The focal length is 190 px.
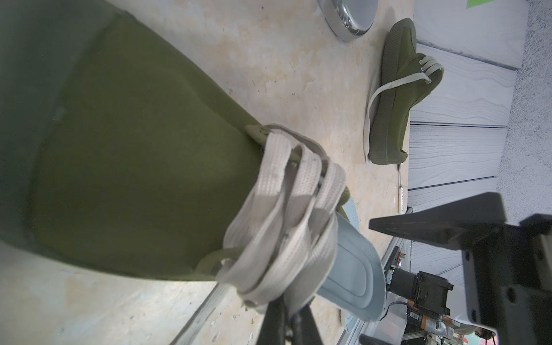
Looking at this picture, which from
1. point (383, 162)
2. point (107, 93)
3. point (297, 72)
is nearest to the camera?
point (107, 93)

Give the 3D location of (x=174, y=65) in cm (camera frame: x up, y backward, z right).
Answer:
(6.3, -11.3, -6.2)

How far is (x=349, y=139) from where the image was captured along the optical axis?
0.29 meters

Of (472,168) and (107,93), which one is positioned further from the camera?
(472,168)

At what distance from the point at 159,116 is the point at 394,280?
0.59 meters

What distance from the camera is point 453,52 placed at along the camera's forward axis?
1.725 feet

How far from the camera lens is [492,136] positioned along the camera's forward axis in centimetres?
58.1

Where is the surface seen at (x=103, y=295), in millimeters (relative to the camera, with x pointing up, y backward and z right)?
(-58, -102, -94)

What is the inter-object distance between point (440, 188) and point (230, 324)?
2.577 ft

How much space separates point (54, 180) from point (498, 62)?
2.760 ft

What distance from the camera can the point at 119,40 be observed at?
0.09m

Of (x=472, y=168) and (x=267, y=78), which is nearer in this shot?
(x=267, y=78)

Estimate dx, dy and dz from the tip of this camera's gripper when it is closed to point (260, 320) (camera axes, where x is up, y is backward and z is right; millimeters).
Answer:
(-79, -94, -20)

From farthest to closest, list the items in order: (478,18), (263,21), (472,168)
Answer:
(472,168) → (478,18) → (263,21)

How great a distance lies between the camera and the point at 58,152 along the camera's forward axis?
0.08 metres

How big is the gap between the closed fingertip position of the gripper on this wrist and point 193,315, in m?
0.09

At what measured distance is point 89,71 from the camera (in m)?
0.09

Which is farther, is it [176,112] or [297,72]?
[297,72]

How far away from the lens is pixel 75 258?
91mm

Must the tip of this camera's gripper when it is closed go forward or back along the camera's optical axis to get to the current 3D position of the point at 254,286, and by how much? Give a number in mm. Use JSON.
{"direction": "back", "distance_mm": 18}

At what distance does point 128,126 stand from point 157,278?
0.08 metres

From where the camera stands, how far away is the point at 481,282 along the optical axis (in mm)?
135

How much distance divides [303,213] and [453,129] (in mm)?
743

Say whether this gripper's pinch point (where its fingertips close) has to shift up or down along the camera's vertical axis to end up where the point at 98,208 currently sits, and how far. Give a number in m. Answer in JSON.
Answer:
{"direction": "up", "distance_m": 0.038}

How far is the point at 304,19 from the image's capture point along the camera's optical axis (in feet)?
0.65

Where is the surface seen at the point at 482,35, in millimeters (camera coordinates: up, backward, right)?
(347, -493, 516)

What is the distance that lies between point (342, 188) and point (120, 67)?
0.12 metres
